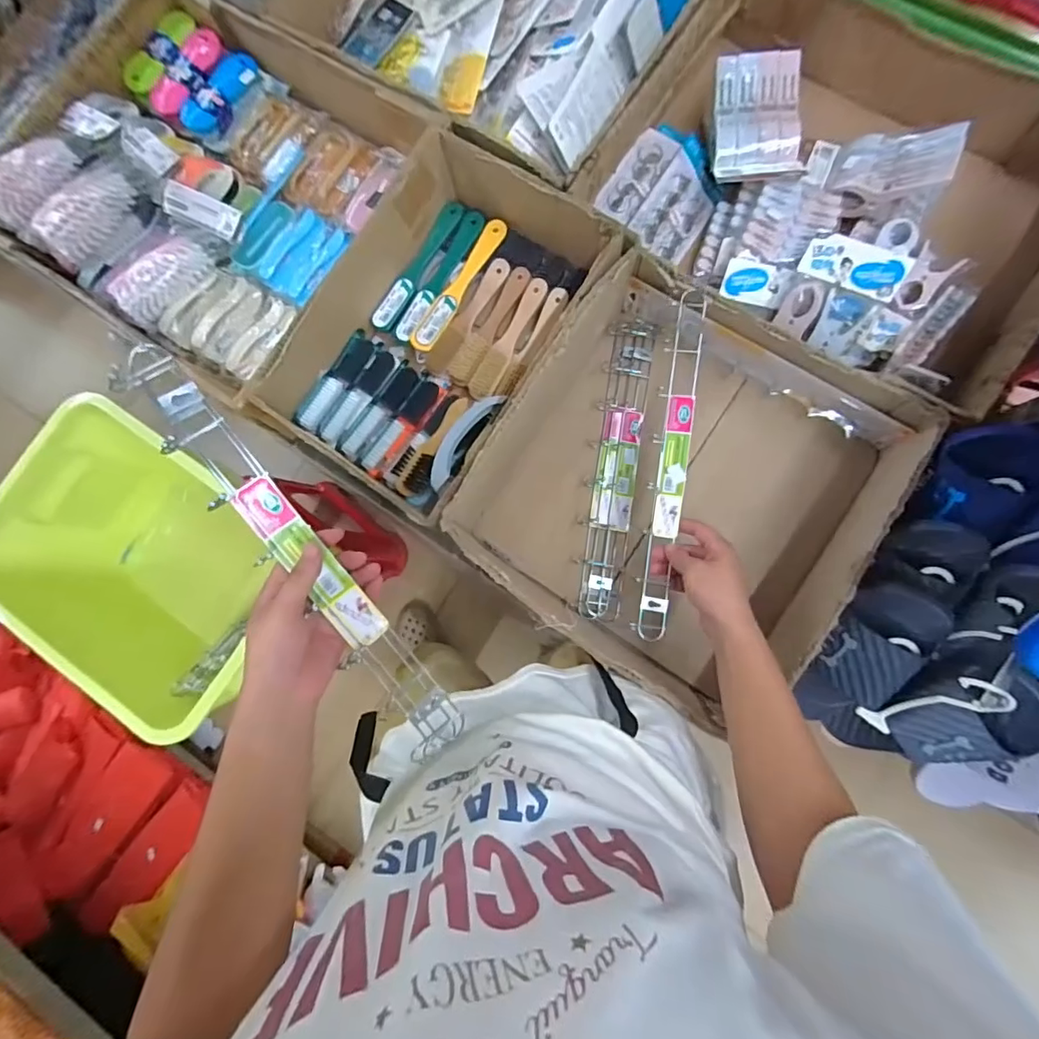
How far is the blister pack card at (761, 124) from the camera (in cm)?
72.7
